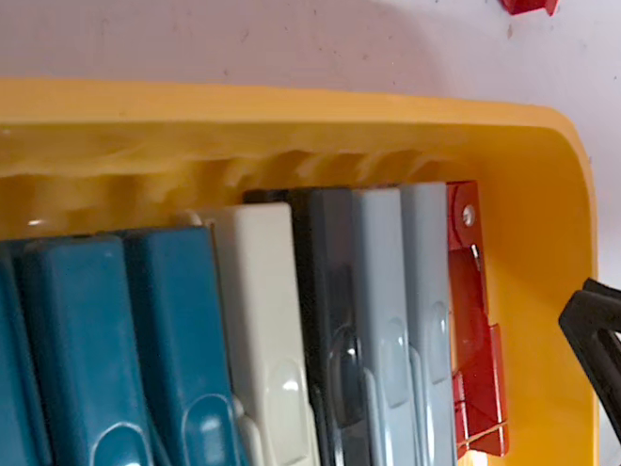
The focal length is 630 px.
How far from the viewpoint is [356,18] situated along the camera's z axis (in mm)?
290

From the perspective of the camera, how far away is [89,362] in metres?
0.177

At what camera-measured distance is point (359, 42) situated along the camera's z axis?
0.959ft

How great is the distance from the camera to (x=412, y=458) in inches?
10.13

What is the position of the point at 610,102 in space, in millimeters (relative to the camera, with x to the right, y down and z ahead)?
(227, -94, 463)

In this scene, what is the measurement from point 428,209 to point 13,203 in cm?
14.4

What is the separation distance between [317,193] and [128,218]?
0.060 metres

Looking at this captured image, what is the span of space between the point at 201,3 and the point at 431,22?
4.99 inches

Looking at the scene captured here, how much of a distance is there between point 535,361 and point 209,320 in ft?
0.641

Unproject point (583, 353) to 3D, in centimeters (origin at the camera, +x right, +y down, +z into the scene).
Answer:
(10.1, 4.0, 21.5)

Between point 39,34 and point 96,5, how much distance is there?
2.0cm

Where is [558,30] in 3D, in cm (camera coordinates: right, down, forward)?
(16.2, -12.2, 40.9)

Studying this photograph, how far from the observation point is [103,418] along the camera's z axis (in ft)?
0.586

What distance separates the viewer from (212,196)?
23.6 cm

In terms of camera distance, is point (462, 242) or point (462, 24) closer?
point (462, 242)

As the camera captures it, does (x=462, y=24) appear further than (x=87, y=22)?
Yes

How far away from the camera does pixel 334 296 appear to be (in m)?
0.230

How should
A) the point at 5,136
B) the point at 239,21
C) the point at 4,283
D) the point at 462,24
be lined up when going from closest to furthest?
the point at 5,136 < the point at 4,283 < the point at 239,21 < the point at 462,24

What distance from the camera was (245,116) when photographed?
0.166 m

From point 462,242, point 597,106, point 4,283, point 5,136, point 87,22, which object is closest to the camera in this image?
point 5,136

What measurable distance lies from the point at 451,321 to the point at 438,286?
0.121ft

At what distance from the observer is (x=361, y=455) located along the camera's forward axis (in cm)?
23.8
